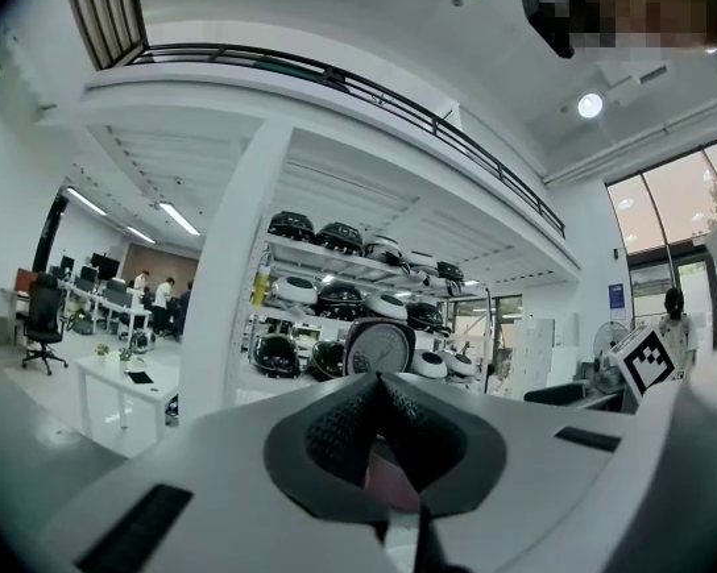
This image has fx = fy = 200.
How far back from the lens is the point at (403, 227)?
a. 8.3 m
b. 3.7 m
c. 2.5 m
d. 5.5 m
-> c. 2.5 m
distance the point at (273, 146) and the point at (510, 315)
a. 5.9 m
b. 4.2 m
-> a. 5.9 m
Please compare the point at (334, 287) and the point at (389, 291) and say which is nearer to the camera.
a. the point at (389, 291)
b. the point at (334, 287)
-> b. the point at (334, 287)
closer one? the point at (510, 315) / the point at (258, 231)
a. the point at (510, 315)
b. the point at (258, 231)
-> b. the point at (258, 231)
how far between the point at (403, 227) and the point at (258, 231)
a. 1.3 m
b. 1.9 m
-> b. 1.9 m
